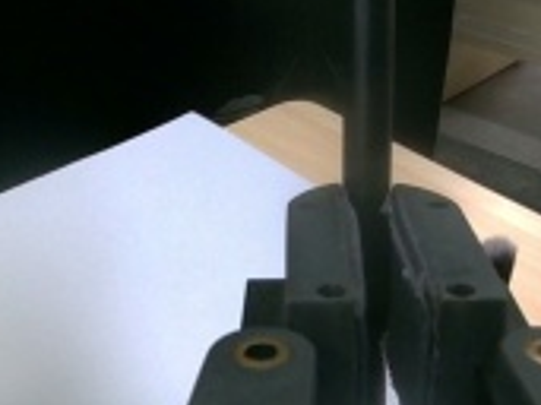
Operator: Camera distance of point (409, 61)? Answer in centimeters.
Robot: Somewhere near 123.2 cm.
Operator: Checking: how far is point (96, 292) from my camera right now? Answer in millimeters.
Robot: I'd estimate 376 mm.
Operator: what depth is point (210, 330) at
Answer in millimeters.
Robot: Point (210, 330) sits about 342 mm away.
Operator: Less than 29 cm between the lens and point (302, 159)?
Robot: no
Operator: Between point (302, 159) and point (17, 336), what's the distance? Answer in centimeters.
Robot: Just about 23.4 cm.
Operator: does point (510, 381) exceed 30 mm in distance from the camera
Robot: yes
